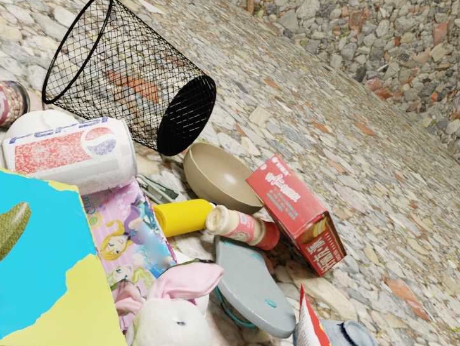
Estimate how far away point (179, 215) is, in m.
0.770
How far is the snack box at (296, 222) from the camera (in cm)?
86.6
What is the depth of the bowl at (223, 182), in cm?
92.9
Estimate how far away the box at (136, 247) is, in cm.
63.5
